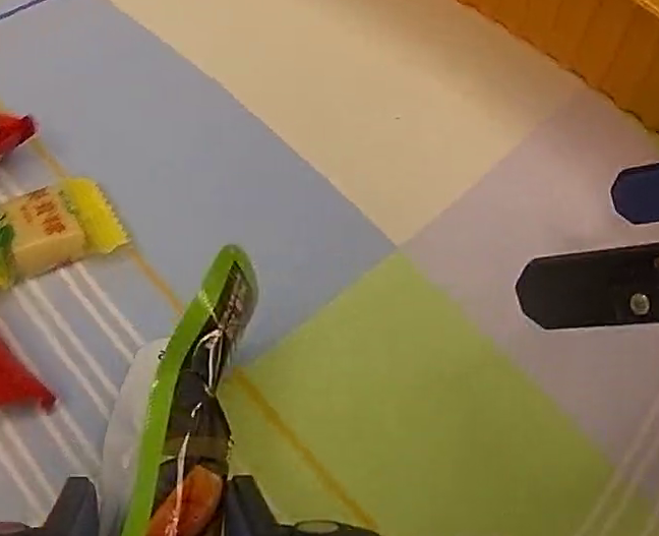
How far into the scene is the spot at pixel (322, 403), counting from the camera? 20.4 centimetres
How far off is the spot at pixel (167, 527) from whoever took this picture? 13.2 centimetres
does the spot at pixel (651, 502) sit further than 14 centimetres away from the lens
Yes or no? yes
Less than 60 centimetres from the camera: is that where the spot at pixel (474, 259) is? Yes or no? yes
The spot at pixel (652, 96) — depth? 29.7 centimetres
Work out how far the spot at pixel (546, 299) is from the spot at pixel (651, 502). 7.6 centimetres
